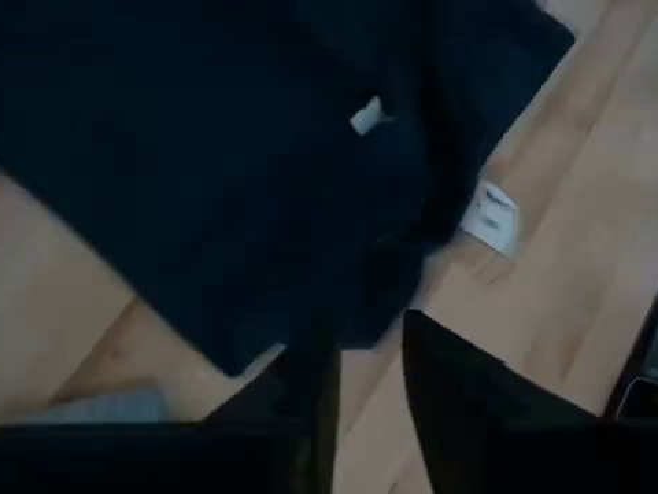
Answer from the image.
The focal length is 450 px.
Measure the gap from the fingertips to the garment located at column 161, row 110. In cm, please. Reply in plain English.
The garment located at column 161, row 110 is 16.3cm away.
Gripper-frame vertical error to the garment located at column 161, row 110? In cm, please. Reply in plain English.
Move the gripper 4.7cm up.
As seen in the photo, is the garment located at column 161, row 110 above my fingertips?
Yes.
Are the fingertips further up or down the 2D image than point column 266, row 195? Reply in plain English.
The fingertips are further down in the 2D image.
